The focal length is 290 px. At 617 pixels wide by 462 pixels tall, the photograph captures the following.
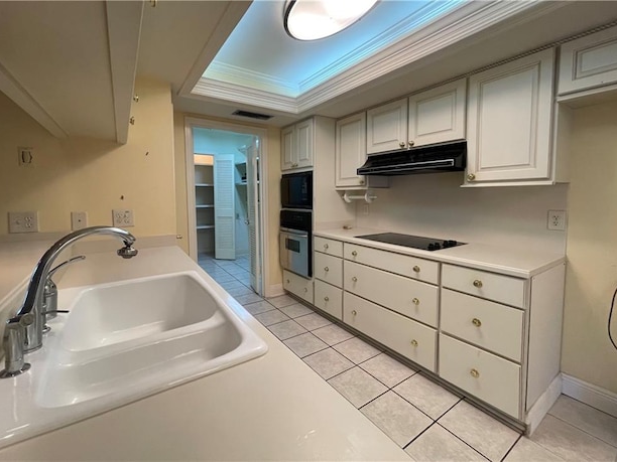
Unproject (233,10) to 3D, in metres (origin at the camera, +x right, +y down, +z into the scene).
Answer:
(-0.32, -0.95, 1.27)

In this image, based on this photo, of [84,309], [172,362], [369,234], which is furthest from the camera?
[369,234]

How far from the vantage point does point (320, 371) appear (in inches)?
83.1

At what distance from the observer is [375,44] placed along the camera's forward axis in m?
2.16

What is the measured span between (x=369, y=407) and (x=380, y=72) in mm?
2190

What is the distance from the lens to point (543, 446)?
1.46 m

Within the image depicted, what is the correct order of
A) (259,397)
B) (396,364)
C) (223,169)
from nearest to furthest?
(259,397)
(396,364)
(223,169)

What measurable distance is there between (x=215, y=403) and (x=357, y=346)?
210 centimetres

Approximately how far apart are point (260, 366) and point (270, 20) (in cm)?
210

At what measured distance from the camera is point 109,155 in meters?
1.93

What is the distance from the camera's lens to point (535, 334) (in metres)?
1.56

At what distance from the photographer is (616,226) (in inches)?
63.5

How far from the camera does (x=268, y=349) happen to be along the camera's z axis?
2.41ft

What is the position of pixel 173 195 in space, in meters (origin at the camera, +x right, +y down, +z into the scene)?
(-0.97, -0.26, 2.14)

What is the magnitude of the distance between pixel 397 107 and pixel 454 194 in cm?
86

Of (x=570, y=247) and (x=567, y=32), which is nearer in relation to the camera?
(x=567, y=32)

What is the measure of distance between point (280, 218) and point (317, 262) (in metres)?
0.82

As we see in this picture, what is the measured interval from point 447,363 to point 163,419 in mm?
1824

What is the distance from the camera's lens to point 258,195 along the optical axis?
140 inches

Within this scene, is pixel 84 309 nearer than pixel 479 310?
Yes

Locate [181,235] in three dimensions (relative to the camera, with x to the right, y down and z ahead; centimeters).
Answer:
(-128, 4, 300)

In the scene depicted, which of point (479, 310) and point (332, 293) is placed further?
point (332, 293)

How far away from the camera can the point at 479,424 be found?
5.28ft
